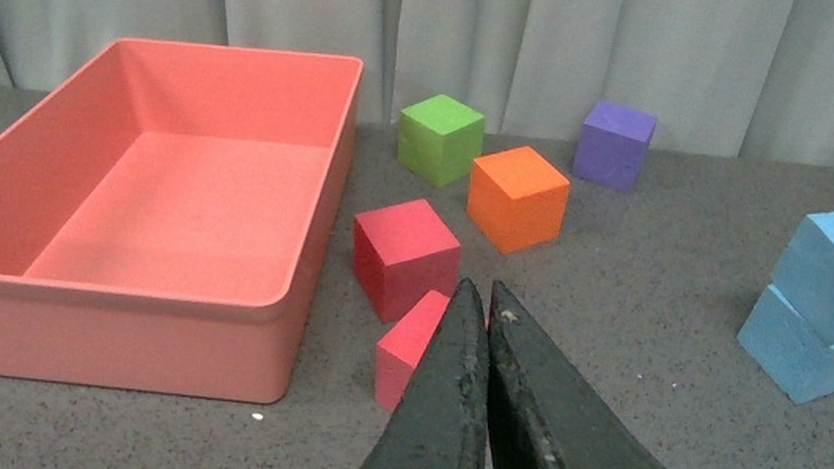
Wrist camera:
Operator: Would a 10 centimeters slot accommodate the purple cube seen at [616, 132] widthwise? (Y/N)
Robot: Y
